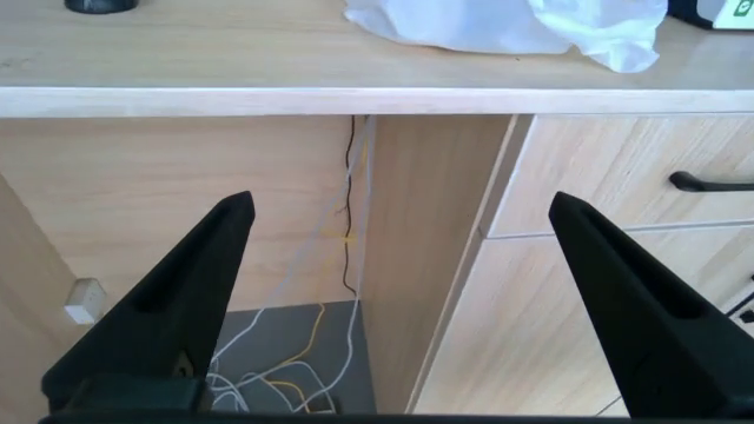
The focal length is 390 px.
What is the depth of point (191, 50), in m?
0.253
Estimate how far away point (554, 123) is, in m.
0.278
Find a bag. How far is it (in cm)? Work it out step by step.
Position in the image: (516, 27)
Endpoints: (381, 36), (654, 36)
Size in the image = 654 - 381 = 273 px
Real size: about 22.2 cm
Distance = focal length * real size / size in the image = 390 * 22.2 / 273 = 31.7 cm
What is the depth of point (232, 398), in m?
1.039
